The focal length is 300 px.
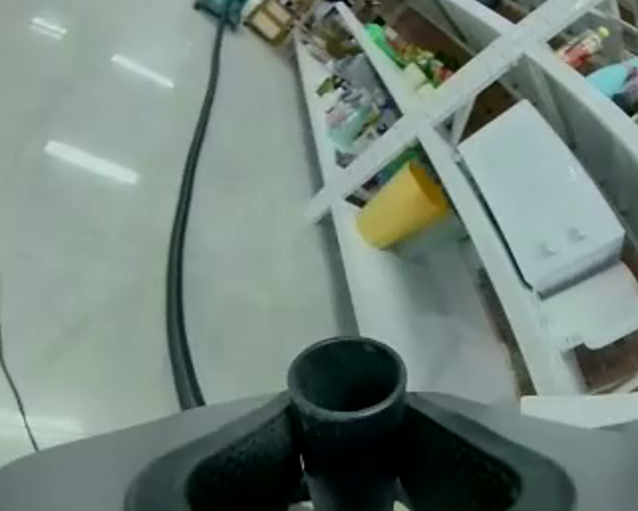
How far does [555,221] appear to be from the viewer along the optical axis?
0.570 metres

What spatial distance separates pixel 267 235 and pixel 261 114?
76.7 cm

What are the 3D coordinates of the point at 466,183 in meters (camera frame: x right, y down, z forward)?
(0.411, -0.202, 0.771)

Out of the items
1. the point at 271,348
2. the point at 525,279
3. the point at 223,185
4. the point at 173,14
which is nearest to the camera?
the point at 525,279

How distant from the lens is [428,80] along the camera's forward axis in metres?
1.312

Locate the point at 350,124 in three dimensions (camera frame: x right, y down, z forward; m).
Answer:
(0.145, -0.629, 1.360)

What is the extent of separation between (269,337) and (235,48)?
1.769 meters

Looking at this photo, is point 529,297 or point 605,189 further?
point 605,189

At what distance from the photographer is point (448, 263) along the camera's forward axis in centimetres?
148.8

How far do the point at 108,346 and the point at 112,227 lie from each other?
0.298 meters

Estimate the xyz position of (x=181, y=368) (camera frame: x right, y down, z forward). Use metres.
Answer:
(-0.299, 0.245, 0.613)

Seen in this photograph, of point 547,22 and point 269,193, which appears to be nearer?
point 547,22

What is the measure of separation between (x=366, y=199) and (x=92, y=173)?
103.4 centimetres

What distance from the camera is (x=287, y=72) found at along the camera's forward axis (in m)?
1.977

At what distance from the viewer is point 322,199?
1212 millimetres

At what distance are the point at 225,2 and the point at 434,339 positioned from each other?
2311mm

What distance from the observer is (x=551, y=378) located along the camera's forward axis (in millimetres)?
492

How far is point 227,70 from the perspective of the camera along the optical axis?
57.03 inches

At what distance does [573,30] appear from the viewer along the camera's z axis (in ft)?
3.201

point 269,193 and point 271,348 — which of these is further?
point 269,193

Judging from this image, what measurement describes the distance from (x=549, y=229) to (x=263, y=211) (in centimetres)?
90.4

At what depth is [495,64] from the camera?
0.733 meters

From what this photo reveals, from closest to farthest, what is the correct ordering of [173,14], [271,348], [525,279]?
[525,279] < [271,348] < [173,14]
